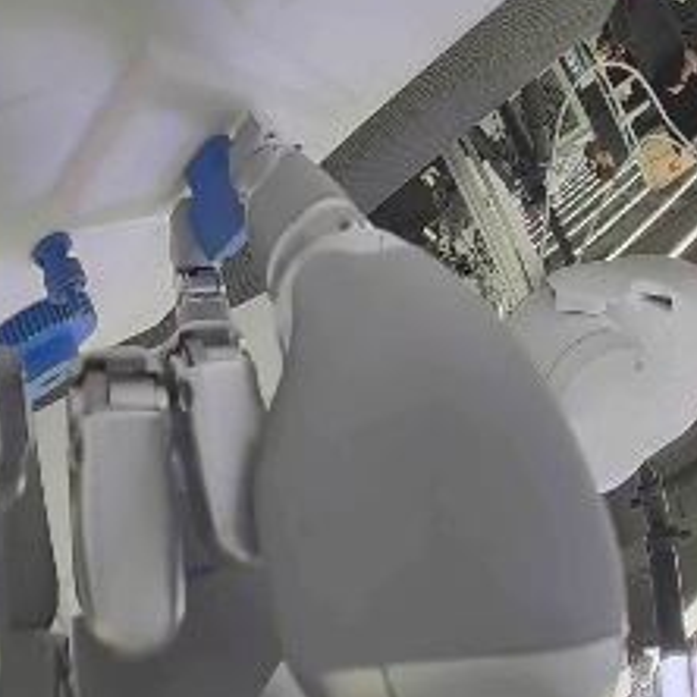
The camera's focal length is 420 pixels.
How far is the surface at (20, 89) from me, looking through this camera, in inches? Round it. about 2 inches
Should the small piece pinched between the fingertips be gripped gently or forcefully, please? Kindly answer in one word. Gently
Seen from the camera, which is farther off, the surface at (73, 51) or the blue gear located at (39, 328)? the blue gear located at (39, 328)
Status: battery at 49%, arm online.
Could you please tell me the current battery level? The battery level is 49%.
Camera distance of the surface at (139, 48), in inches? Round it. about 3 inches
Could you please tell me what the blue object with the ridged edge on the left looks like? It looks like a blue plastic gear, partly hidden by the robot's fingers.
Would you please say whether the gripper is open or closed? Closed on a small object
